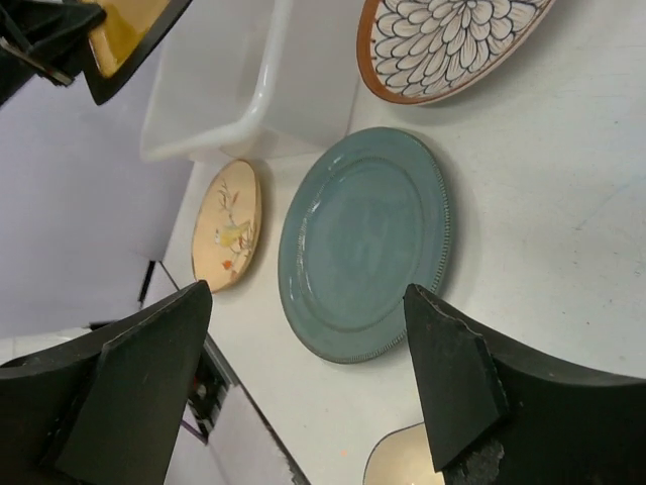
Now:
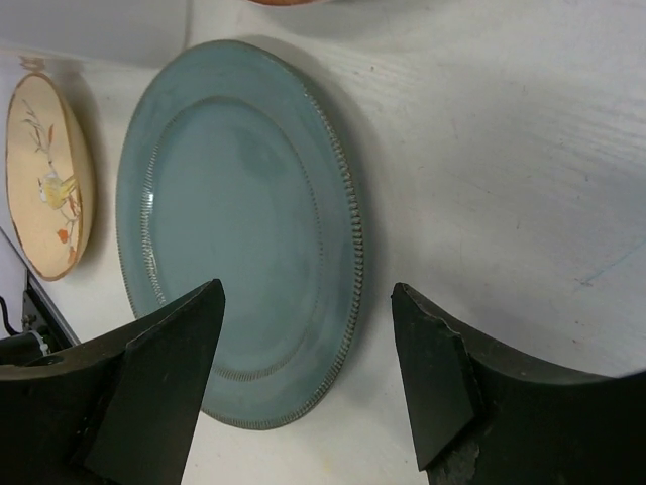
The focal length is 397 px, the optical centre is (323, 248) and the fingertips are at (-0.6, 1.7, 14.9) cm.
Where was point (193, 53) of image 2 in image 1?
[353, 136]
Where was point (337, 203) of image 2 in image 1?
[438, 216]
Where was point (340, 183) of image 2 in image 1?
[441, 203]
